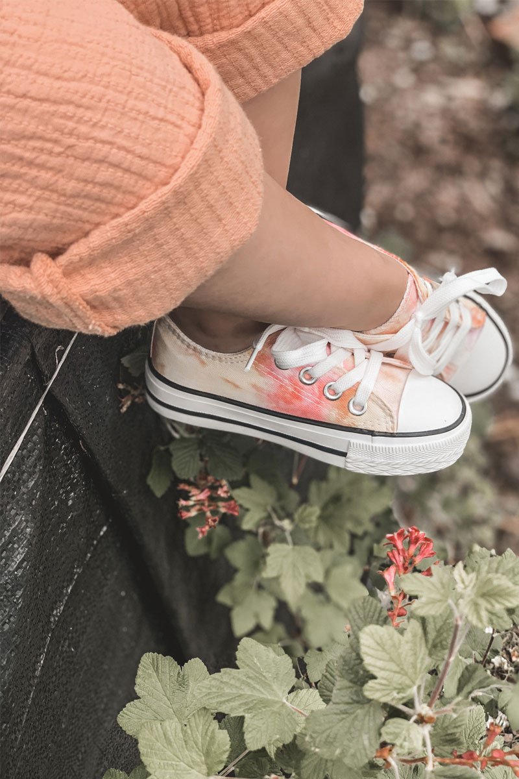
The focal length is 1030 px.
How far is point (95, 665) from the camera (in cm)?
59.2
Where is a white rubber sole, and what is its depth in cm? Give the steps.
Position in the image: (313, 435)
Edges: (148, 400), (456, 458)
Size in the image = sqrt((456 - 148)**2 + (458 - 400)**2) = 313 px
Actual size ~ 17.5 cm
Depth = focal length * actual size / size in the image = 1030 * 17.5 / 313 = 57.6 cm
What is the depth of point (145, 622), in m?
0.67
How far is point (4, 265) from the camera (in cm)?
42.9
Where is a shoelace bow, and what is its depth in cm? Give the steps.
Position in the image: (441, 321)
Edges: (407, 358), (492, 268)
Size in the image = sqrt((492 - 407)**2 + (358 - 268)**2) = 124 px
Actual size ~ 6.9 cm
Depth = focal length * actual size / size in the image = 1030 * 6.9 / 124 = 57.3 cm
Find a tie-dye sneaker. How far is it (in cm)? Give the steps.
Position in the image: (312, 398)
Edges: (148, 363), (468, 431)
Size in the image = sqrt((468 - 148)**2 + (431 - 363)**2) = 327 px
Actual size ~ 17.9 cm
Depth = focal length * actual size / size in the image = 1030 * 17.9 / 327 = 56.4 cm
